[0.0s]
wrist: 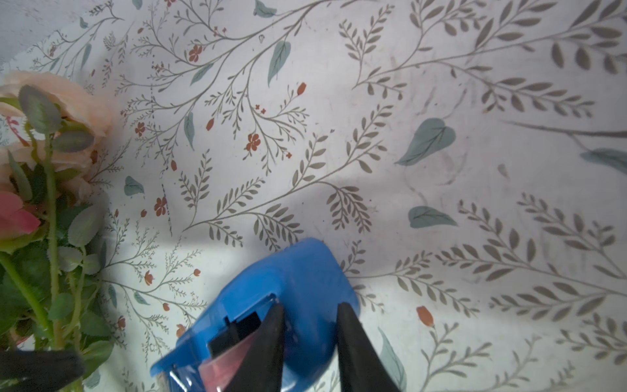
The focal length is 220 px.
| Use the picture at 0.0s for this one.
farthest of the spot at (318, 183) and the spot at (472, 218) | the spot at (318, 183) |
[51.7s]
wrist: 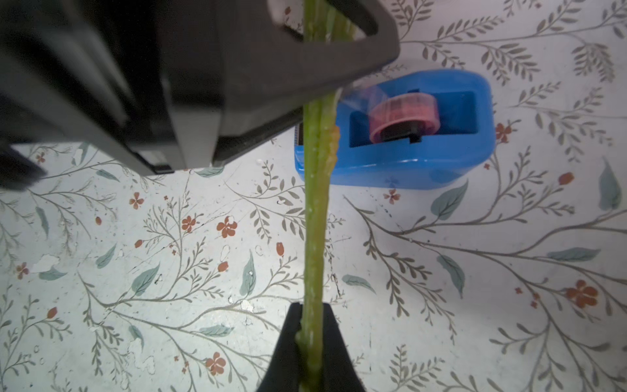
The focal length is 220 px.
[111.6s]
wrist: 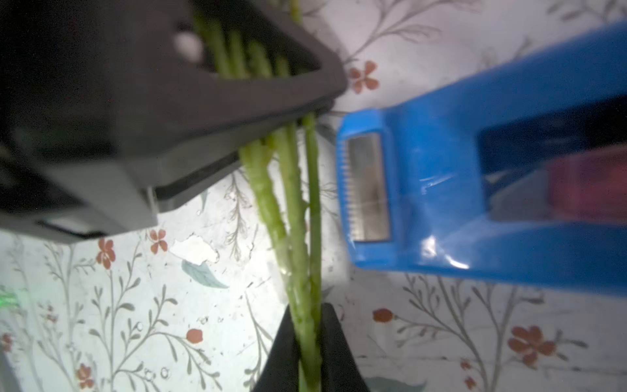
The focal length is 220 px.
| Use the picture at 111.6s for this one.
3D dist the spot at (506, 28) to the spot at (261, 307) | 15 cm |
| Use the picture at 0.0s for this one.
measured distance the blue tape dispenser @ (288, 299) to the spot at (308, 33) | 16 cm |
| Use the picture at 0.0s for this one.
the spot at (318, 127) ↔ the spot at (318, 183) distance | 4 cm |
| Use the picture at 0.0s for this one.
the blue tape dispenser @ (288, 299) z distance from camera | 9 cm |
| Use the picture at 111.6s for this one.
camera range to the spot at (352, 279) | 10 cm |
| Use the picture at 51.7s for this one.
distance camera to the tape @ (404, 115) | 11 cm |
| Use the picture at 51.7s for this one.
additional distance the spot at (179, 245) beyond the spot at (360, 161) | 6 cm |
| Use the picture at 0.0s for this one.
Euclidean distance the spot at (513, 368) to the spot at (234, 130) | 21 cm |
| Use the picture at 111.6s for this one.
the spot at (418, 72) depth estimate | 9 cm |
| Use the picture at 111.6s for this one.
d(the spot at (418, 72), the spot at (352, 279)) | 9 cm |
